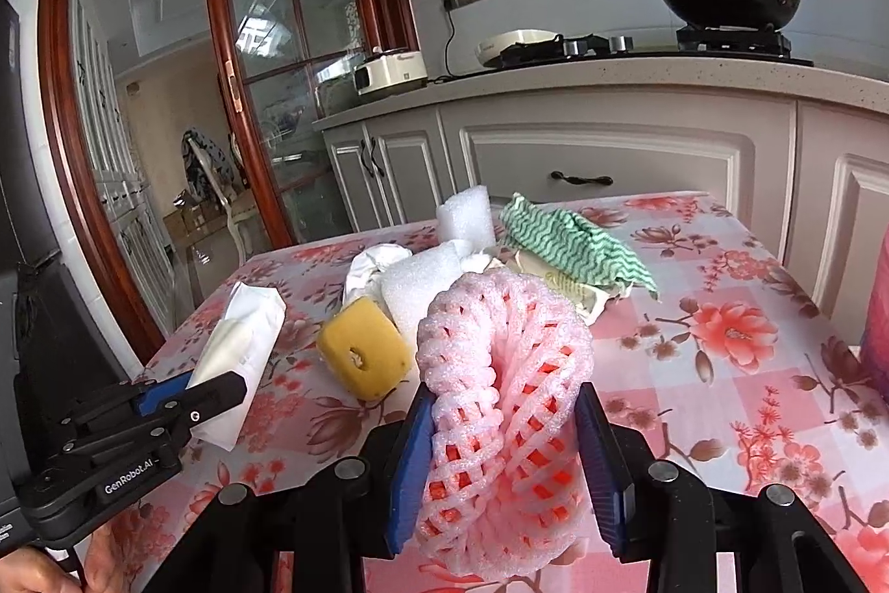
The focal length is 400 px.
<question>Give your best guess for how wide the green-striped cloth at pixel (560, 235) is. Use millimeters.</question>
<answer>I'd estimate 42mm.</answer>
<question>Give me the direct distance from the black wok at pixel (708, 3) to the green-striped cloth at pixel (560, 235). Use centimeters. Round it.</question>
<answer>Estimated: 61cm.</answer>
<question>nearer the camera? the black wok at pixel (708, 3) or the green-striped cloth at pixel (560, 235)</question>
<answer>Going with the green-striped cloth.</answer>
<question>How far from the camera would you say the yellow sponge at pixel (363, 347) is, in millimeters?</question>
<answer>About 273mm.</answer>
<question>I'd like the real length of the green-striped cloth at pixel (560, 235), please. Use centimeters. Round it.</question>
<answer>It's 14cm long.</answer>
